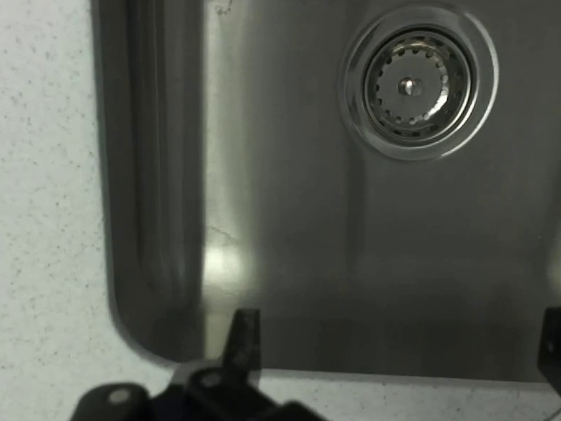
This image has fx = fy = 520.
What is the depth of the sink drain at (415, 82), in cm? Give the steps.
Physical size: about 11.8 cm
Edges: (341, 82), (497, 82)
Size in the image = 497 - 341 = 156 px
Depth = focal length * physical size / size in the image = 520 * 11.8 / 156 = 39.3 cm
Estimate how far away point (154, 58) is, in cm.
36.3
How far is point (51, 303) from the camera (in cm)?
29.0
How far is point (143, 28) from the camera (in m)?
0.34
